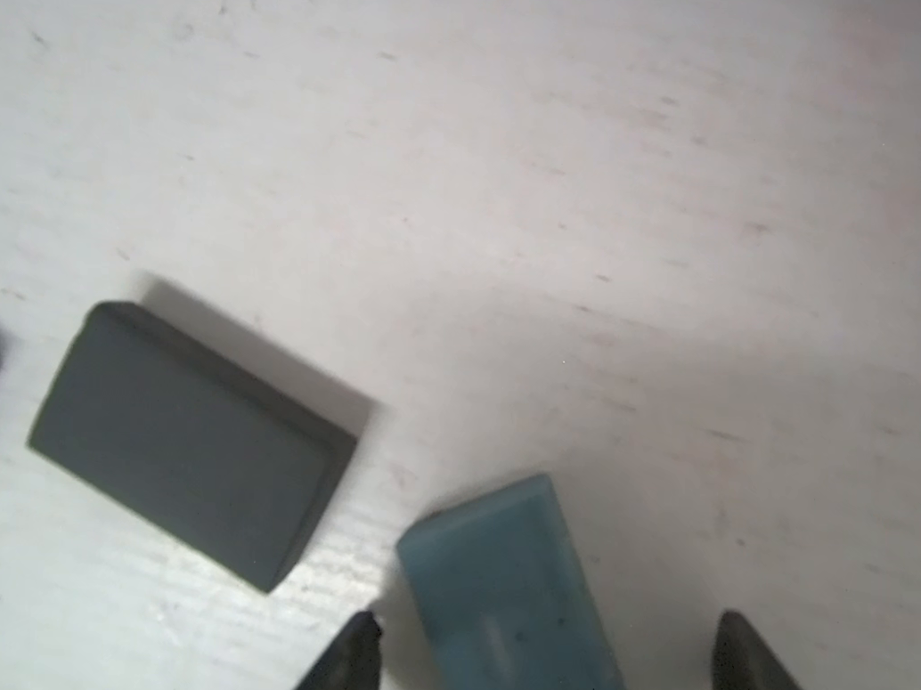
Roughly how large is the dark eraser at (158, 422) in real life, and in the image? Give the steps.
True size ≈ 4.4 cm
Edge pixels: (62, 364), (318, 519)
Size in the image = √((318 − 62)² + (519 − 364)²) = 299 px
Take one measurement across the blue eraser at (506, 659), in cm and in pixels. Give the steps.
True size ≈ 2.5 cm
Edge pixels: (444, 682), (600, 626)
Size in the image = √((600 − 444)² + (682 − 626)²) = 166 px
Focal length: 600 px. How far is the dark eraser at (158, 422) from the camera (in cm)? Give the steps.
Depth = focal length × true size / size in the image = 600 × 4.4 / 299 = 8.8 cm
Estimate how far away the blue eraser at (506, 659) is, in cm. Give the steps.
Depth = focal length × true size / size in the image = 600 × 2.5 / 166 = 9.0 cm
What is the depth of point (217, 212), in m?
0.097
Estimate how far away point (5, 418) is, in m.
0.101
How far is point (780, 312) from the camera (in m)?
0.094
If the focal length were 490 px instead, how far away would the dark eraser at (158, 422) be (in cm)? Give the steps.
Depth = focal length × true size / size in the image = 490 × 4.4 / 299 = 7.2 cm
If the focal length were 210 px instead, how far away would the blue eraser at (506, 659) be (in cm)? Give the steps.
Depth = focal length × true size / size in the image = 210 × 2.5 / 166 = 3.2 cm
